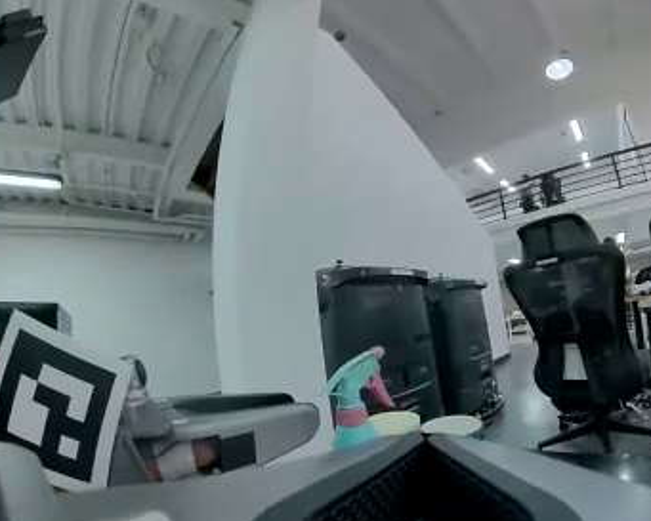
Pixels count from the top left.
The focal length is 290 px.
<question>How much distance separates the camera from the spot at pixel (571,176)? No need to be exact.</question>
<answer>421cm.</answer>
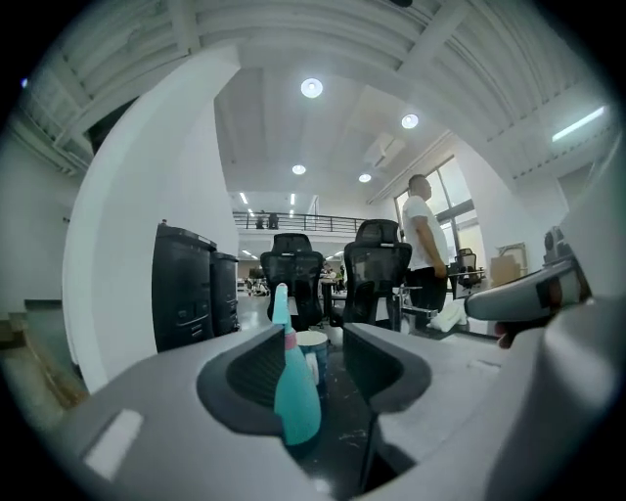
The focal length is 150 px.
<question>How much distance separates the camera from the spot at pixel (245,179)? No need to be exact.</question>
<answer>574cm.</answer>
